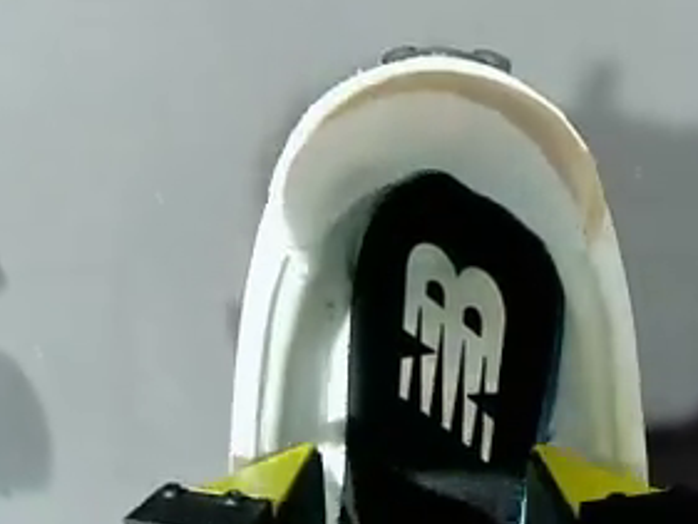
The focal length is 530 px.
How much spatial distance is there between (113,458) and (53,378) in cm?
4.5

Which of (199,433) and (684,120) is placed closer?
(684,120)

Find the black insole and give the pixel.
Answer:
(455, 338)

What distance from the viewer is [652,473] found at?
0.551 ft

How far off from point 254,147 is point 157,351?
87mm

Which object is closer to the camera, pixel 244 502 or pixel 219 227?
pixel 244 502

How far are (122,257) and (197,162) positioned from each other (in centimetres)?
4.9

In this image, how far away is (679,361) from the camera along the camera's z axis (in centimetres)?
16.4

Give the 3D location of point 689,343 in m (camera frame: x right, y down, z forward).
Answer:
(0.124, 0.031, 0.164)

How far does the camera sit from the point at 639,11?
162 millimetres

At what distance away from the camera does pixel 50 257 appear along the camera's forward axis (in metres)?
0.207

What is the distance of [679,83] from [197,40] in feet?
0.615

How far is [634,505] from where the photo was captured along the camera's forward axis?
69 mm

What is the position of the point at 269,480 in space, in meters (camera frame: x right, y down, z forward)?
(-0.016, 0.039, 0.090)

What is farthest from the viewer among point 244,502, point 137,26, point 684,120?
point 137,26

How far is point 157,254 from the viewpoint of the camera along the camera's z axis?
197 mm

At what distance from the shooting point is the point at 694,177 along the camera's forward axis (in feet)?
0.528

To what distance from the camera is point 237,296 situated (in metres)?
0.192
